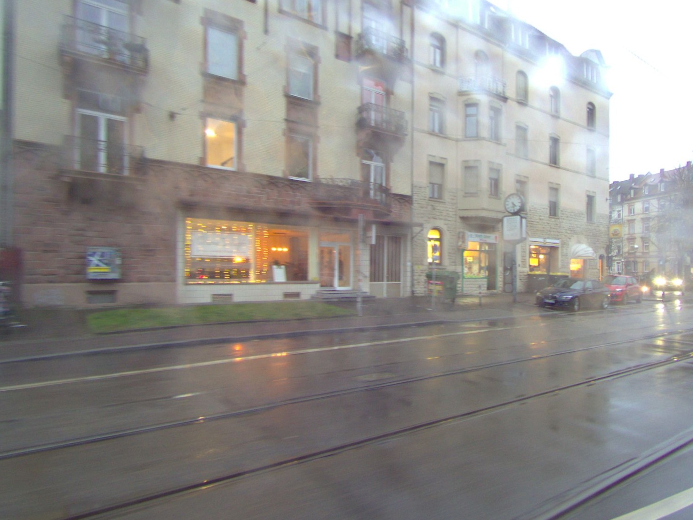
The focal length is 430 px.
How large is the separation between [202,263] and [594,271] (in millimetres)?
29717

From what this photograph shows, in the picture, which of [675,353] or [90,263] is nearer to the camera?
[675,353]

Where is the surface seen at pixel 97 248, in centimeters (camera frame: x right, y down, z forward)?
(-820, -37, 1475)

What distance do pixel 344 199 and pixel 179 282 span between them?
8.13 meters

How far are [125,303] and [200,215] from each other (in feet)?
13.1

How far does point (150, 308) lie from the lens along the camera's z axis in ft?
43.9

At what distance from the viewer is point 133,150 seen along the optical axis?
596 inches

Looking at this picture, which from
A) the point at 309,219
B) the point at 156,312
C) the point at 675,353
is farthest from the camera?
the point at 309,219

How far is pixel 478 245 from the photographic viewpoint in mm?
26111

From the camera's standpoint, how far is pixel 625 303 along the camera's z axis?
22.6m

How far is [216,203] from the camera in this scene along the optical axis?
1635 centimetres

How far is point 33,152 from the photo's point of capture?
555 inches

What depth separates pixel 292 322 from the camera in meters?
12.2

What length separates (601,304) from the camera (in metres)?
20.9

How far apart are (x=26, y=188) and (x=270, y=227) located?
8.57 metres

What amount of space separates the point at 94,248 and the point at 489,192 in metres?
19.7

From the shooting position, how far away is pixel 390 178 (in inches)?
867

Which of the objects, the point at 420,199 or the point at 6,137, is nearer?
the point at 6,137

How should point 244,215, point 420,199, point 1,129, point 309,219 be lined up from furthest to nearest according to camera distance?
point 420,199 → point 309,219 → point 244,215 → point 1,129

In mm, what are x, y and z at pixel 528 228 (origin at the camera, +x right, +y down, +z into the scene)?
(12185, -2027, 28428)

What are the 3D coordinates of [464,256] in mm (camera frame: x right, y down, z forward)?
(6875, -183, 24851)

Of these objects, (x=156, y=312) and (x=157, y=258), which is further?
(x=157, y=258)

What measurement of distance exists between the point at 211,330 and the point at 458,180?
1794 centimetres
